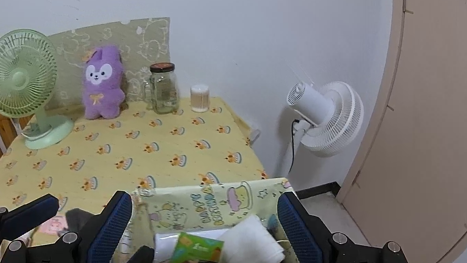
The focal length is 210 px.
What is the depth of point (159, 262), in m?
0.233
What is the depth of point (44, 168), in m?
0.389
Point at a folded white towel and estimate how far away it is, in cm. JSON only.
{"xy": [252, 249], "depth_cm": 20.3}
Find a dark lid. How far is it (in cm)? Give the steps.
Position in the image: (162, 68)
Edges: (149, 68), (174, 66)
Span in pixels = √((174 − 149)² + (68 − 66)²) = 25 px
Real span ≈ 6.9 cm
Depth = focal length × real span ÷ span in pixels = 210 × 6.9 ÷ 25 = 58.0 cm
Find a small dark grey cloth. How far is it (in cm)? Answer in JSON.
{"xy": [77, 218], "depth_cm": 24.4}
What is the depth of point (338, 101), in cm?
61.1
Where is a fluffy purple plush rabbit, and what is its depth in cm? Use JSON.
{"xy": [102, 88], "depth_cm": 54.9}
